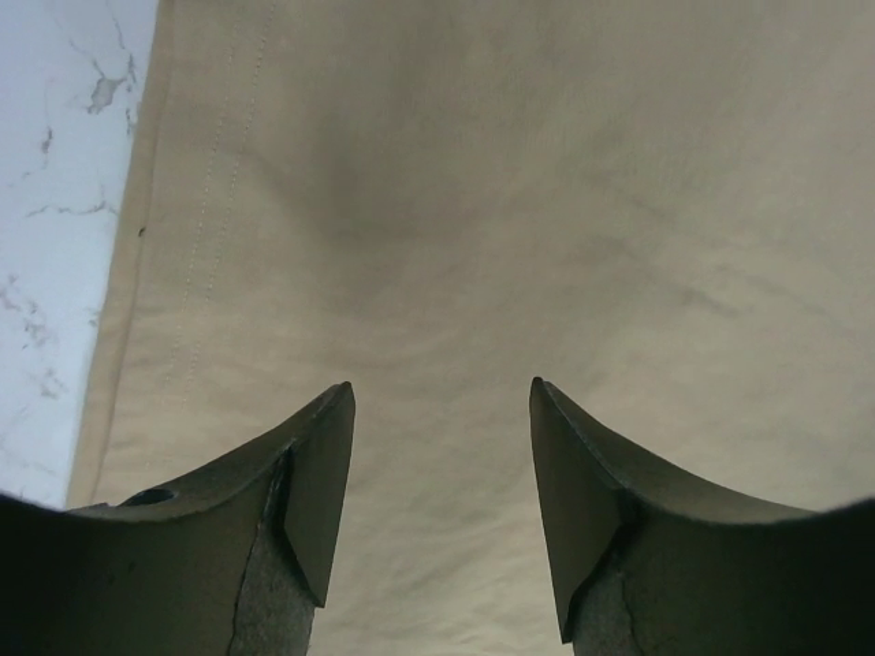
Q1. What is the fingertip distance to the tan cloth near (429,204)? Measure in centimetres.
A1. 6.4

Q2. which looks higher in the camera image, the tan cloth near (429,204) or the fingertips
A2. the tan cloth near (429,204)

